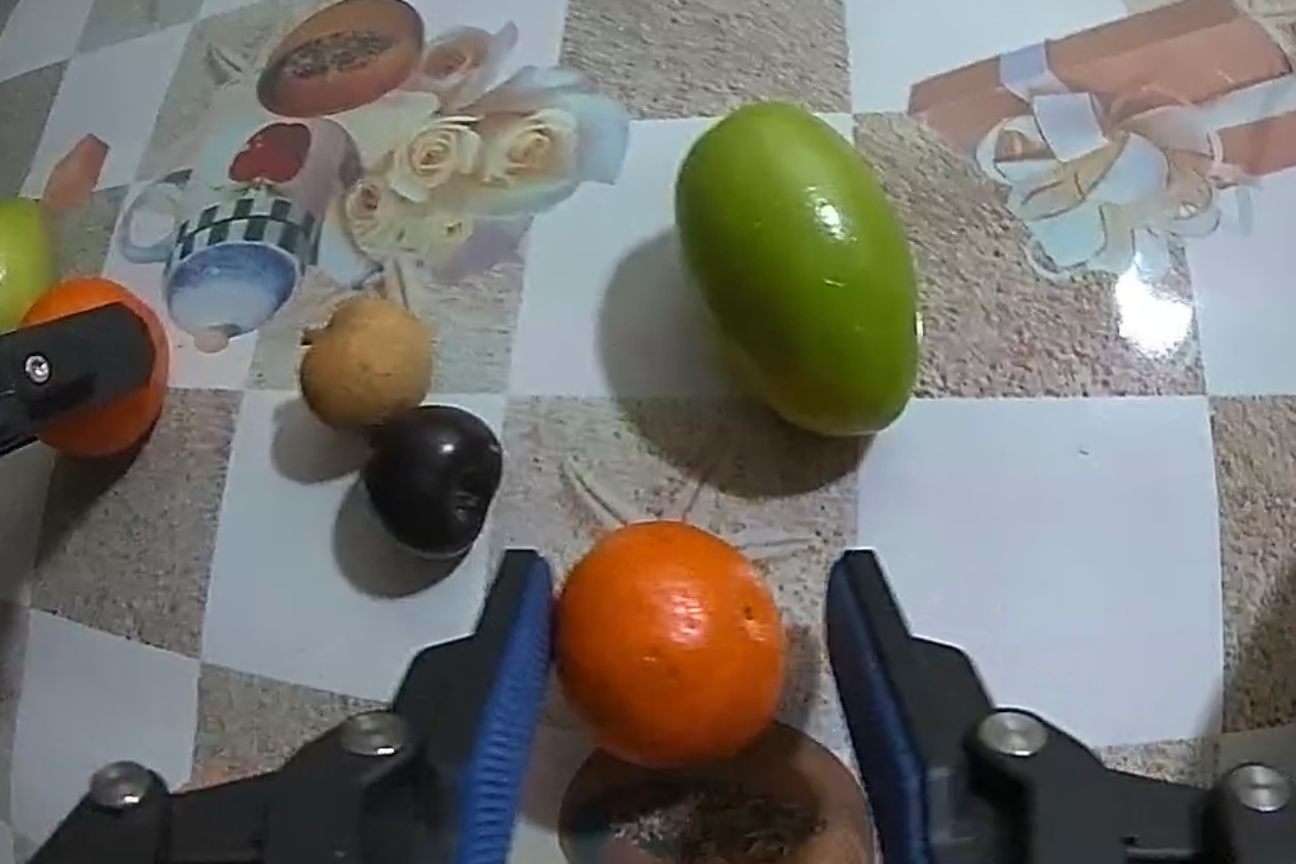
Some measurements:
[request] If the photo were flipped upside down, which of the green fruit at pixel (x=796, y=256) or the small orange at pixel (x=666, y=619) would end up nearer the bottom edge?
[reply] the green fruit
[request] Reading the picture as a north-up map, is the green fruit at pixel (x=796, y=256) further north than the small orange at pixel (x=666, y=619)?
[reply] yes
